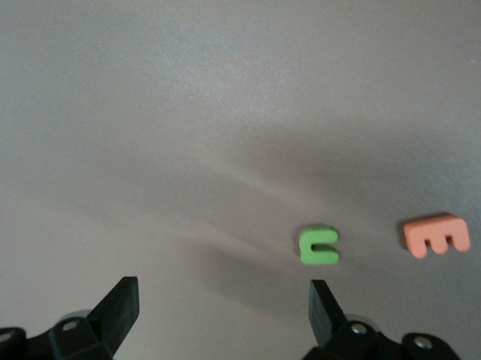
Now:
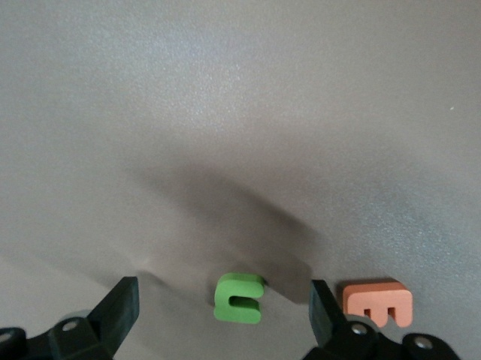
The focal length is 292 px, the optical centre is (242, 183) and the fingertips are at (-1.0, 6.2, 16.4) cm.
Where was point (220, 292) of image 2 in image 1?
[302, 242]
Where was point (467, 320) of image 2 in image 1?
out of view
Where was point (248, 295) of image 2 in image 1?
[325, 242]
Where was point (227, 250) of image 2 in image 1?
[301, 209]
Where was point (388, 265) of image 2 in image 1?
[440, 202]
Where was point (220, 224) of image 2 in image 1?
[291, 189]
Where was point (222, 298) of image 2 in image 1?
[305, 246]
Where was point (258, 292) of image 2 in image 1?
[333, 239]
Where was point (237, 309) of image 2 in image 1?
[318, 254]
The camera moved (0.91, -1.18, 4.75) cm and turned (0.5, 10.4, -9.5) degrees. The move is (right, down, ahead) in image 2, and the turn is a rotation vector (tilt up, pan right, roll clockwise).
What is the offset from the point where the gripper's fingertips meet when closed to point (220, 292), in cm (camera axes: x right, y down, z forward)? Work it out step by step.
Same point in image 1: (302, 242)
Lens distortion: small
Corrected for the turn = (302, 242) rotated by (-0.5, -10.4, 9.5) degrees = (238, 248)
Shift in y = 248 - 292 = -44 px
Pixels from centre = 248 - 183 = 65 px
Depth = (focal length * move down - pixels from centre * move ahead) / shift = (292 * (-1.18) - 65 * 4.75) / (-44) = (-344.56 - 308.75) / (-44) = -653.31 / (-44) = 14.8 cm
Right of the camera = (x - centre x) * depth / focal length = (220 - 242) * 14.8 / 292 = -1.1 cm
Down from the camera = (y - centre y) * depth / focal length = (292 - 183) * 14.8 / 292 = 5.5 cm
Offset = (right, down, depth) - fingertips = (-1.1, 5.5, 14.8) - (-1.0, 6.2, 16.4) = (-0.1, -0.7, -1.6) cm
If I closed now, would that point be between the fingertips? yes
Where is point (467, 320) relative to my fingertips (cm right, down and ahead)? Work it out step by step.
Same point in image 1: out of view, so can't triangulate
Estimated depth: about 15.0 cm
Right of the camera: about 11.7 cm
Down from the camera: about 7.1 cm
Offset = (right, down, depth) - fingertips = (11.7, 7.1, 15.0) - (-1.0, 6.2, 16.4) = (12.7, 0.9, -1.4) cm
If I closed now, would that point be between the fingertips? no
